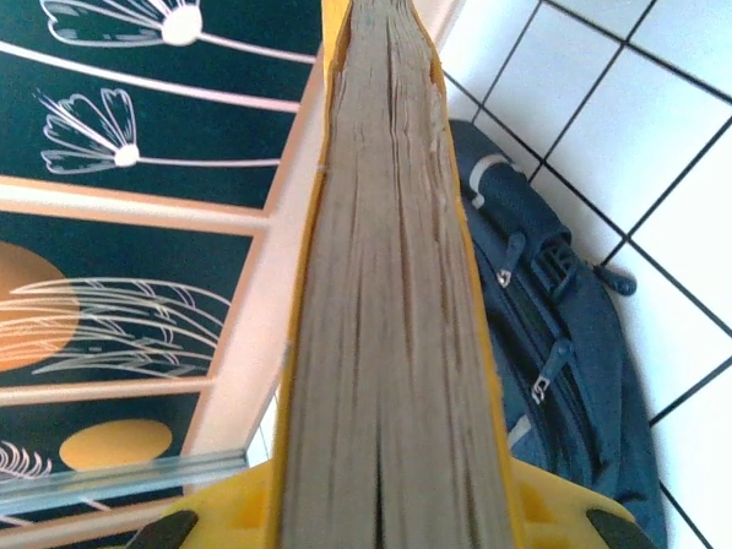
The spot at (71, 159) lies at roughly 20 in from the camera.
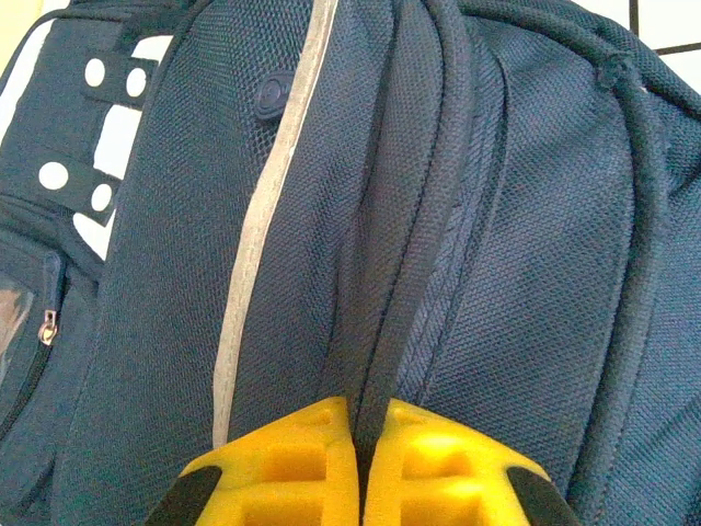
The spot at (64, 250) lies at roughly 9 in from the camera.
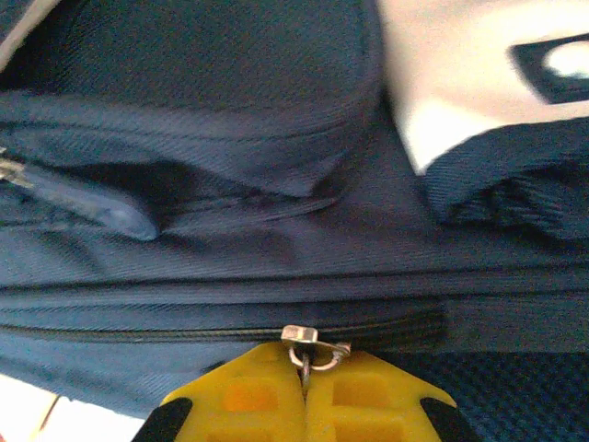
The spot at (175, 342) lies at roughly 3 in from the camera.
